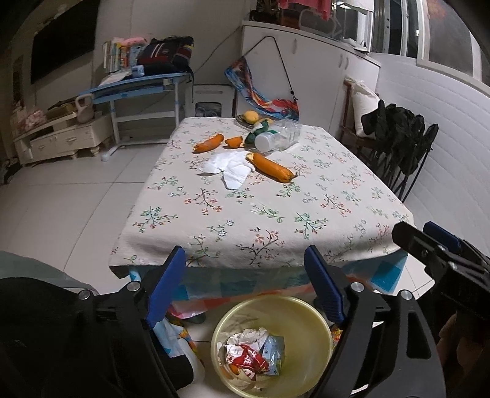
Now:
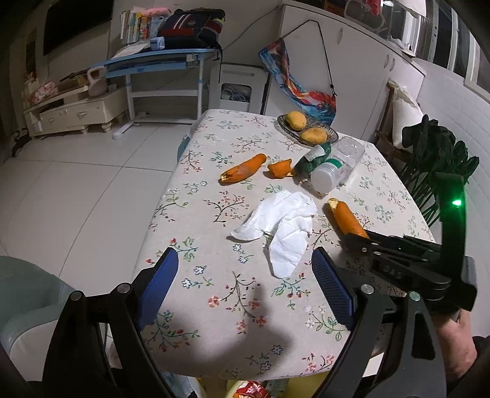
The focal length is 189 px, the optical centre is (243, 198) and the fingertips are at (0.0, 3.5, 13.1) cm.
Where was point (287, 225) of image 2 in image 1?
[234, 162]
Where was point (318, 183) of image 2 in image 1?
[260, 146]
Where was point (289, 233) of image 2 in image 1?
[235, 165]
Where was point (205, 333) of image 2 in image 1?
[181, 216]
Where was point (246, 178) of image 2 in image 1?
[210, 149]
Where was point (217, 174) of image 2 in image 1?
[191, 149]
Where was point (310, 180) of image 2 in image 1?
[256, 146]
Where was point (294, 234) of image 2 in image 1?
[239, 166]
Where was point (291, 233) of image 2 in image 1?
[237, 165]
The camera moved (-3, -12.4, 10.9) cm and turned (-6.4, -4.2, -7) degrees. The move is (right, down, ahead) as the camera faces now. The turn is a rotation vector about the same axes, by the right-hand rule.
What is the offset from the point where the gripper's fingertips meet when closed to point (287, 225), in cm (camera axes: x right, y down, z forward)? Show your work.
In image 1: (234, 162)
Lens distortion: small
With the camera's turn undone = (234, 162) rotated by (6.4, 4.2, 7) degrees = (254, 140)
Parallax in y = 140 - 225 = -85 px
Pixels from centre = 140 - 198 = -58 px
Depth = (focal length * move down - pixels from centre * move ahead) / parallax = (189 * (-12.4) - (-58) * 10.9) / (-85) = (-2343.6 - (-632.2)) / (-85) = -1711.4 / (-85) = 20.1 cm
Right of the camera = (x - centre x) * depth / focal length = (287 - 243) * 20.1 / 189 = 4.7 cm
Down from the camera = (y - centre y) * depth / focal length = (225 - 198) * 20.1 / 189 = 2.9 cm
Offset = (right, down, depth) - fingertips = (4.7, 2.9, 20.1) - (0.0, 3.5, 13.1) = (4.7, -0.6, 7.0) cm
If I closed now, would that point be between the fingertips? no
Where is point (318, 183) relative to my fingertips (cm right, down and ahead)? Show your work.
In image 1: (260, 146)
Lens distortion: small
With the camera's turn undone = (260, 146) rotated by (6.4, 4.2, 7) degrees = (283, 125)
Parallax in y = 125 - 183 = -58 px
Pixels from centre = 125 - 198 = -73 px
Depth = (focal length * move down - pixels from centre * move ahead) / parallax = (189 * (-12.4) - (-73) * 10.9) / (-58) = (-2343.6 - (-795.7)) / (-58) = -1547.9 / (-58) = 26.7 cm
Right of the camera ~ 11.3 cm
Down from the camera ~ -2.2 cm
Offset = (right, down, depth) - fingertips = (11.3, -2.2, 26.7) - (0.0, 3.5, 13.1) = (11.3, -5.7, 13.6) cm
If I closed now, would that point be between the fingertips? no
